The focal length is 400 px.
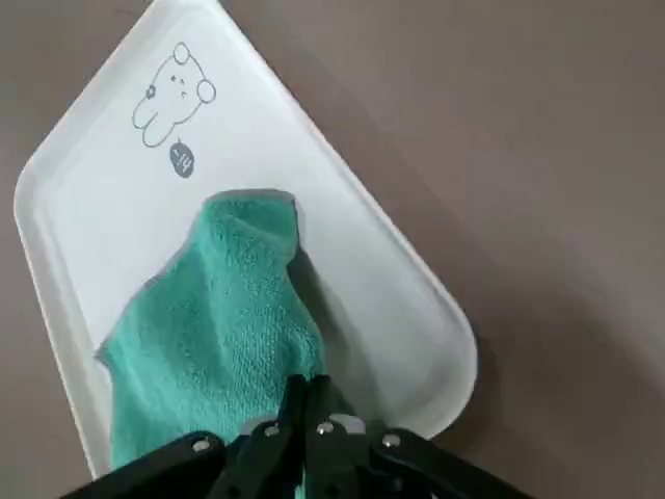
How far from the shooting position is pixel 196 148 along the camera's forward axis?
0.243 meters

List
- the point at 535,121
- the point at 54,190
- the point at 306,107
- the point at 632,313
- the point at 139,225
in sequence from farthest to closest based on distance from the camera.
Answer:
the point at 54,190
the point at 139,225
the point at 306,107
the point at 535,121
the point at 632,313

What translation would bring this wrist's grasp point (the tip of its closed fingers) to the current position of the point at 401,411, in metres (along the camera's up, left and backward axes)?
(-0.011, -0.036, -0.009)

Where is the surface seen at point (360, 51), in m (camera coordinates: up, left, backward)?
(0.102, -0.013, -0.204)

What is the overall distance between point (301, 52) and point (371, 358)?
16.5 centimetres

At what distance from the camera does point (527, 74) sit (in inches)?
6.54

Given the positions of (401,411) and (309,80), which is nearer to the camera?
(401,411)

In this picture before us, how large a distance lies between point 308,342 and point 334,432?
5.6 cm

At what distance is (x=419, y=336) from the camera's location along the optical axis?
0.165m

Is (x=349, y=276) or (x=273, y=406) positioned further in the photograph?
(x=349, y=276)

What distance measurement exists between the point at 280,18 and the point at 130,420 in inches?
9.24

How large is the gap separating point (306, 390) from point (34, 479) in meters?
0.244

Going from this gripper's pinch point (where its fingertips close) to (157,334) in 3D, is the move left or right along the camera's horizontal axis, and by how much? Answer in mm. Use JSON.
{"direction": "left", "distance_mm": 76}

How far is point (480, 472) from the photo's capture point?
3.51 inches

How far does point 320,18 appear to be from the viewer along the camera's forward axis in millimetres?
218

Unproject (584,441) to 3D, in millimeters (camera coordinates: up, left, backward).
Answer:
(-66, -87, -139)

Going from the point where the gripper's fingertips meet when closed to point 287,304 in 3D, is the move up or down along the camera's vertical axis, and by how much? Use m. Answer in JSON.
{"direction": "up", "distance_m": 0.033}

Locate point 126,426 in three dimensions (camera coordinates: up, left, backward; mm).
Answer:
(-91, 107, -206)

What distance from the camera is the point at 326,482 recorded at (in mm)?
79

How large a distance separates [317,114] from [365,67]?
3.3 cm

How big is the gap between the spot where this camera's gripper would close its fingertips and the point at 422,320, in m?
0.053

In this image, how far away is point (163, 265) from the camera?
0.788ft

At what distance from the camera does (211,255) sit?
0.182m

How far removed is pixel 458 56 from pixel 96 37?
28.5cm

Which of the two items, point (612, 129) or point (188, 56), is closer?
point (612, 129)

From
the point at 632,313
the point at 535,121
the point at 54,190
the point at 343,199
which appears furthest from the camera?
the point at 54,190

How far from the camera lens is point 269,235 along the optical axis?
0.188 m
